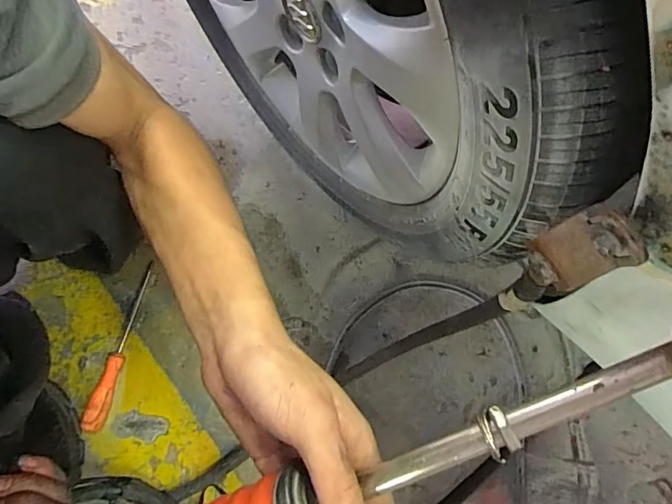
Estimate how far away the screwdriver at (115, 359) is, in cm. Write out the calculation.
Edge pixels: (154, 263), (83, 431)
True size parallel to the image plane ≈ 28.0 cm
Apparent size = √((154 − 83)² + (431 − 263)²) = 182 px
Focal length ≈ 470 px
Distance from the camera = focal length × true size / apparent size = 470 × 28.0 / 182 = 72.3 cm
